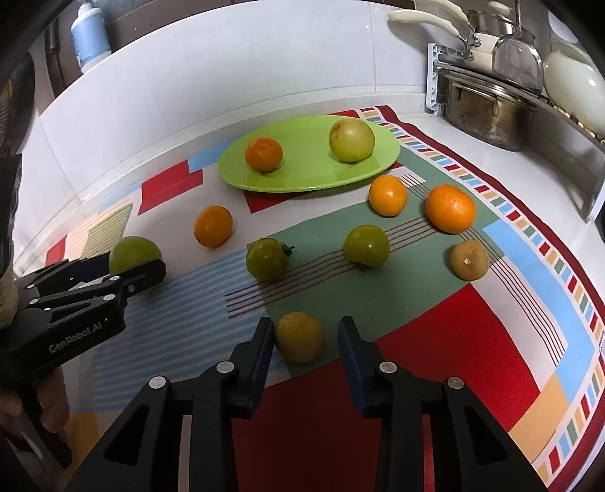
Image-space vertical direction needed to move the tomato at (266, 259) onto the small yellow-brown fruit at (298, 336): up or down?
Down.
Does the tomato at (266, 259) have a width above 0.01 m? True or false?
True.
